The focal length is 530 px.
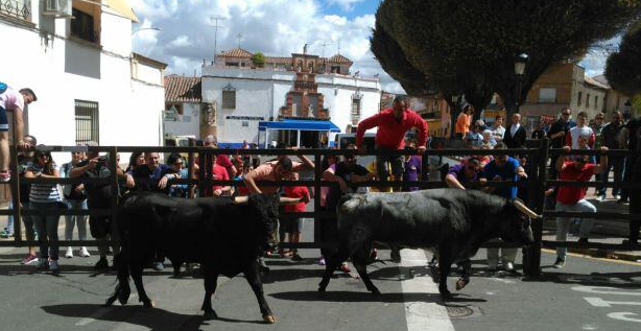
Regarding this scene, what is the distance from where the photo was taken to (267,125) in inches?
1288

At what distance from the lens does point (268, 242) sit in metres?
4.95

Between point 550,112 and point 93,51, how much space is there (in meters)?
49.6

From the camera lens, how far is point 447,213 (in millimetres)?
6072

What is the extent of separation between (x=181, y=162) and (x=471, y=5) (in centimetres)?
1266

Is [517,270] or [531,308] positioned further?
[517,270]

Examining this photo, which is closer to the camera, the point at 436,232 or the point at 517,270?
the point at 436,232

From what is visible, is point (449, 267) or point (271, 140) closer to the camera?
point (449, 267)

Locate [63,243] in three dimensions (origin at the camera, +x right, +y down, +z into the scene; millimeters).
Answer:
(-3454, 1050, 6920)

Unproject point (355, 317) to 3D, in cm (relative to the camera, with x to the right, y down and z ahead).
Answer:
(35, 154, 531)

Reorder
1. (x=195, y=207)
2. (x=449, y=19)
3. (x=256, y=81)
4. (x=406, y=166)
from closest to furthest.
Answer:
1. (x=195, y=207)
2. (x=406, y=166)
3. (x=449, y=19)
4. (x=256, y=81)

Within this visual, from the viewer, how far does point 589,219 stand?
7.49 meters

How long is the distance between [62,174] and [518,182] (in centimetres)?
955

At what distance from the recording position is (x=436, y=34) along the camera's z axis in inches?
748

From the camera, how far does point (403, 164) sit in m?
7.89

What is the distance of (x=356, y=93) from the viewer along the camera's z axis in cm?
5938

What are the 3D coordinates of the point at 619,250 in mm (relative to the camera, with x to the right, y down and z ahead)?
(3965, 1126, 7151)

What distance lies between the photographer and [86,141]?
653 inches

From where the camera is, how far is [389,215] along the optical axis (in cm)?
594

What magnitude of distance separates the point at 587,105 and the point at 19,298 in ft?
207

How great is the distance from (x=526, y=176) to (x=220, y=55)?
68183 millimetres

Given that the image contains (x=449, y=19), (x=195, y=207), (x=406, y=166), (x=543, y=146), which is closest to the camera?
(x=195, y=207)

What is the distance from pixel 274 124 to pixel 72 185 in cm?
2505
